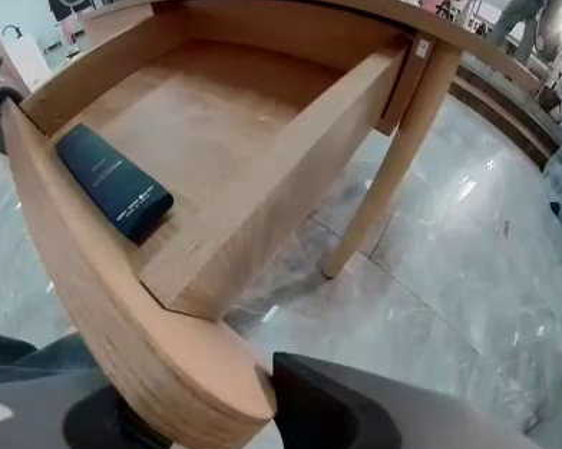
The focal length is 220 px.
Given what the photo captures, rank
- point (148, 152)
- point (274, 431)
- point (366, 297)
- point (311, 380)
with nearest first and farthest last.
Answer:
point (311, 380) → point (148, 152) → point (274, 431) → point (366, 297)

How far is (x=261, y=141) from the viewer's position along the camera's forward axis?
0.575 feet

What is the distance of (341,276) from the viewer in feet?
1.564

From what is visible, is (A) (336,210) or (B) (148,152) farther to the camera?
(A) (336,210)

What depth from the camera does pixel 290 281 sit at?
453 millimetres

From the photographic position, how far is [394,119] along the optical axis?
213mm

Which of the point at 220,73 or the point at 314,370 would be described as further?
the point at 220,73

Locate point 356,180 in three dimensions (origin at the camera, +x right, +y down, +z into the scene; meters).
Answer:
(0.222, -0.131, 0.638)

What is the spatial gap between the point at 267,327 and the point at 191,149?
35.4cm

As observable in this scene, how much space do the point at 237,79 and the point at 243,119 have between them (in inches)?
3.00

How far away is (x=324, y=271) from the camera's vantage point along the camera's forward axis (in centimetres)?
46.6

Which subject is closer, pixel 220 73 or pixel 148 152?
pixel 148 152

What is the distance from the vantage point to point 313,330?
0.407 metres

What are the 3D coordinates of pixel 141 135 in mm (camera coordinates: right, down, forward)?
(-135, -94, 181)

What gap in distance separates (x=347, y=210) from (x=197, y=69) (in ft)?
1.532

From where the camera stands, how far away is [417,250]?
1.778 ft

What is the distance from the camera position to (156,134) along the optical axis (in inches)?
7.18

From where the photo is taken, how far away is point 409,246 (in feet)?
1.789

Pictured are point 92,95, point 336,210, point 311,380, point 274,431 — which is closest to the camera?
point 311,380

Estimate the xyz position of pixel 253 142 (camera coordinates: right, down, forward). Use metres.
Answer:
(-0.021, -0.068, 0.175)

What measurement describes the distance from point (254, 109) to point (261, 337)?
38.0cm

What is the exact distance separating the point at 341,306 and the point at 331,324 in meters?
0.046

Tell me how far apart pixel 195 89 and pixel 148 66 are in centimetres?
13.3
